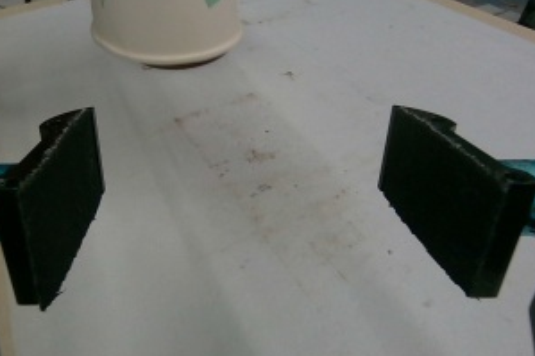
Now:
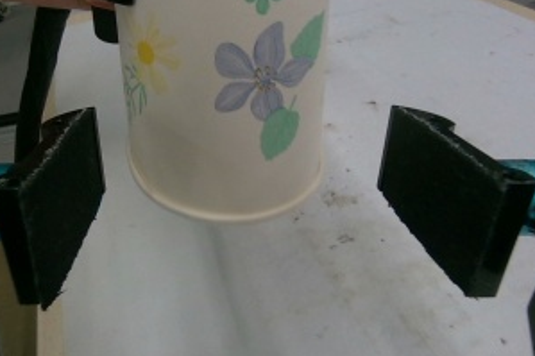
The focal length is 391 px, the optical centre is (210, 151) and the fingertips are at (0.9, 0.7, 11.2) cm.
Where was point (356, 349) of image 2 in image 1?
[273, 273]
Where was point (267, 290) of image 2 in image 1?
[197, 235]
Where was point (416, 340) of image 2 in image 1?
[321, 260]
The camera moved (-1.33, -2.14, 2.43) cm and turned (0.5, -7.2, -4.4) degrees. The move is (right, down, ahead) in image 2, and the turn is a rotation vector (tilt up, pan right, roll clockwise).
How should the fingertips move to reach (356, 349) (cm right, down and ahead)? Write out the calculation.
In image 1: (273, 273)
Lens distortion: small
Without the rotation = (273, 273) rotated by (-0.5, 7.2, 4.4) degrees = (315, 287)
Shift in y = 287 - 349 = -62 px
Pixels from centre = 287 - 151 = 136 px
Depth = (focal length * move down - pixels from centre * move ahead) / shift = (391 * (-2.14) - 136 * 2.43) / (-62) = (-836.74 - 330.48) / (-62) = -1167.22 / (-62) = 18.8 cm
Right of the camera ≈ 7.2 cm
Down from the camera ≈ 9.6 cm
Offset = (right, down, depth) - fingertips = (7.2, 9.6, 18.8) - (0.9, 0.7, 11.2) = (6.3, 8.9, 7.6) cm
Between the fingers? no
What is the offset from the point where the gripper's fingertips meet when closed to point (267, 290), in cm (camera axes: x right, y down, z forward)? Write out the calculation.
In image 1: (197, 235)
Lens distortion: small
Without the rotation = (197, 235) rotated by (-0.5, 7.2, 4.4) degrees = (240, 239)
Shift in y = 239 - 290 = -51 px
Pixels from centre = 239 - 151 = 88 px
Depth = (focal length * move down - pixels from centre * move ahead) / shift = (391 * (-2.14) - 88 * 2.43) / (-51) = (-836.74 - 213.84) / (-51) = -1050.58 / (-51) = 20.6 cm
Right of the camera = (x - centre x) * depth / focal length = (267 - 210) * 20.6 / 391 = 3.0 cm
Down from the camera = (y - centre y) * depth / focal length = (290 - 151) * 20.6 / 391 = 7.3 cm
Offset = (right, down, depth) - fingertips = (3.0, 7.3, 20.6) - (0.9, 0.7, 11.2) = (2.1, 6.6, 9.4) cm
Between the fingers? no
